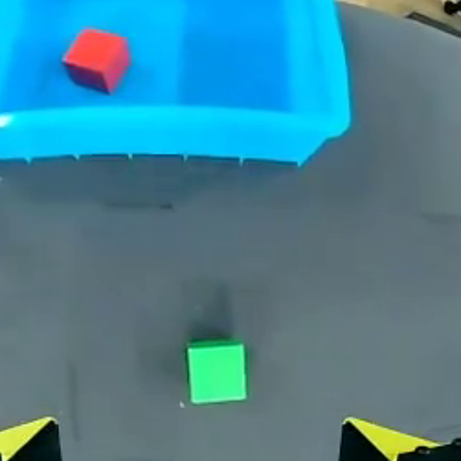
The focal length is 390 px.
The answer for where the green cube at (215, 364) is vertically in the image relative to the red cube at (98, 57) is down.
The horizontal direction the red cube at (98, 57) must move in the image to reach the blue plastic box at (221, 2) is right.
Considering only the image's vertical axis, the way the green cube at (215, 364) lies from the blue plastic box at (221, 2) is down.
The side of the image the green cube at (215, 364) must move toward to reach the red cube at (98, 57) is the left.
